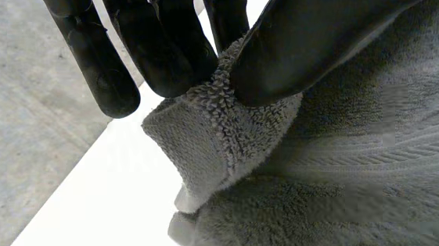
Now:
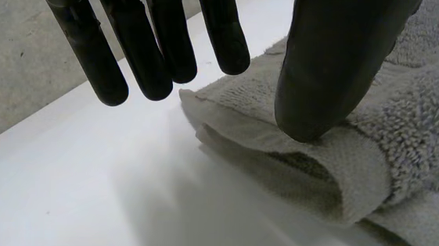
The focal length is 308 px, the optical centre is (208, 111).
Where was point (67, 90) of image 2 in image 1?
[15, 236]
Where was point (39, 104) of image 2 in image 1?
out of view
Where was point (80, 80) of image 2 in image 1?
[27, 218]
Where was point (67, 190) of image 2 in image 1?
out of view
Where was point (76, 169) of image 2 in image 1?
out of view
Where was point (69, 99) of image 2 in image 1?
out of view
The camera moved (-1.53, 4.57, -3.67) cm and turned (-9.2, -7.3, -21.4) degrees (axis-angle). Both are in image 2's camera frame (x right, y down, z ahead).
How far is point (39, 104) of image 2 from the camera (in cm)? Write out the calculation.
Match in image 1: out of view, so can't triangulate
Depth by eye ≈ 58.0 cm
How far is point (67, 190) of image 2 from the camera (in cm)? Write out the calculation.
Match in image 1: out of view, so can't triangulate
Depth by eye ≈ 30.3 cm
